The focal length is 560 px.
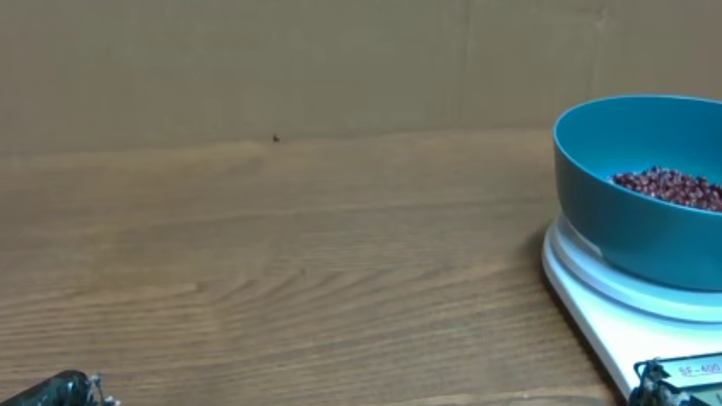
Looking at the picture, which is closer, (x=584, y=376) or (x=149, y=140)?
(x=584, y=376)

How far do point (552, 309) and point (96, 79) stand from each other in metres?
0.48

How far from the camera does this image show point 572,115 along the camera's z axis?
1.237 feet

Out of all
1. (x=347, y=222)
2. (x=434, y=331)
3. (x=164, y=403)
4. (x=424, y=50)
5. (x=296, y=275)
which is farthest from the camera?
(x=424, y=50)

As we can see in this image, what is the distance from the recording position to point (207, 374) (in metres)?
0.32

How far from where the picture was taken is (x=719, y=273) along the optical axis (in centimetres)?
28.8

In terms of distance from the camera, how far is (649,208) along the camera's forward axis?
28.0 centimetres

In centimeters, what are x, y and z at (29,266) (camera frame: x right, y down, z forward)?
(-25.0, 4.9, 42.0)

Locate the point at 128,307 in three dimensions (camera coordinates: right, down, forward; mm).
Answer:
(-156, 71, 374)

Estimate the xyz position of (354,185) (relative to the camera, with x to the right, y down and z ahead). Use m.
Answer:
(-0.006, -0.016, 0.513)

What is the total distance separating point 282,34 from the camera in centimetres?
56.0

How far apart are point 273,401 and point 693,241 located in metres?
0.24

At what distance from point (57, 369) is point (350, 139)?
0.36 m

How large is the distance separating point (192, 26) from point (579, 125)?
37.7 cm

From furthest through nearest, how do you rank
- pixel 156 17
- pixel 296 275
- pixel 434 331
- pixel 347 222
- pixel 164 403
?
pixel 156 17 > pixel 347 222 > pixel 296 275 > pixel 434 331 > pixel 164 403

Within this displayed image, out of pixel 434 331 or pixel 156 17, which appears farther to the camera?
pixel 156 17

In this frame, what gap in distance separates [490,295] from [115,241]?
296 mm

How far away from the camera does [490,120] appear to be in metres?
0.62

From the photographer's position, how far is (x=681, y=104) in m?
0.39

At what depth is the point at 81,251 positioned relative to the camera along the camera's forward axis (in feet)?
1.43

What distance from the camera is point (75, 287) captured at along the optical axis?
39.5 centimetres

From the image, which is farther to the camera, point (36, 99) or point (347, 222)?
point (36, 99)

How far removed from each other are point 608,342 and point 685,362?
0.04m
